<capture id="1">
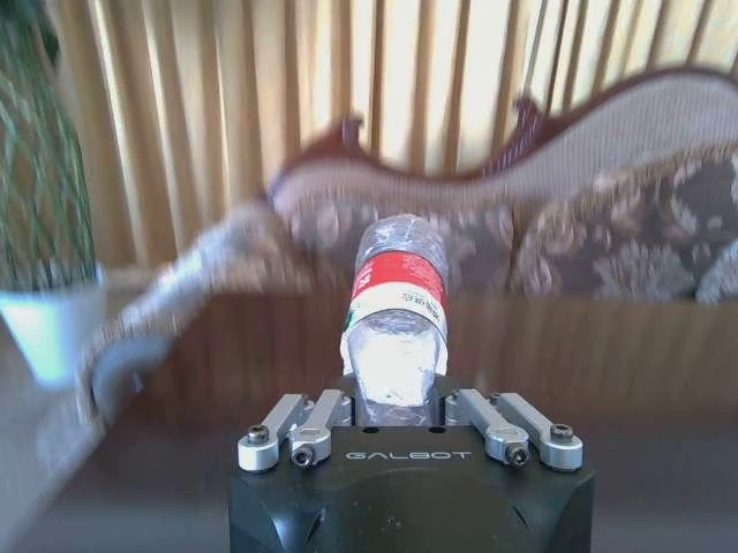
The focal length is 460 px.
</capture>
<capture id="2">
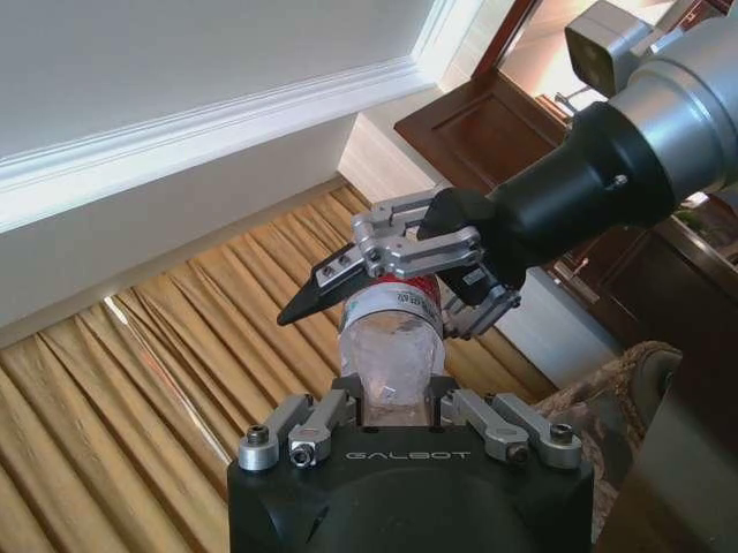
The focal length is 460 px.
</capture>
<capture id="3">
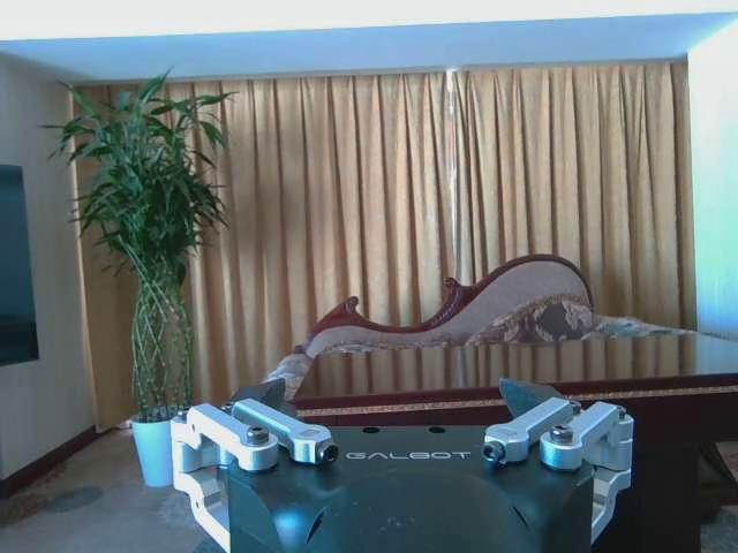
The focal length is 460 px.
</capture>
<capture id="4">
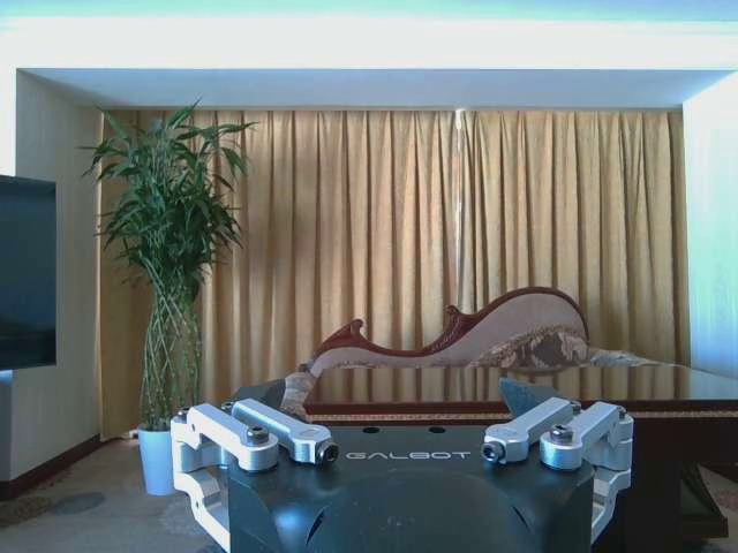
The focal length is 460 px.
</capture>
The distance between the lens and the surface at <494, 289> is 10.6 ft.
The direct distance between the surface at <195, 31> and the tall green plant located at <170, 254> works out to 3.9 ft.
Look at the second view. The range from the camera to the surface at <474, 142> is 7.5 ft.
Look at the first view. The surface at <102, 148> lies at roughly 6.6 ft from the camera.
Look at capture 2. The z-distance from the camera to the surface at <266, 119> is 6.9 ft.
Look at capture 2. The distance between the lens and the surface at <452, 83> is 9.3 ft.
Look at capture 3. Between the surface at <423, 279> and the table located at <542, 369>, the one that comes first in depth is the table located at <542, 369>.
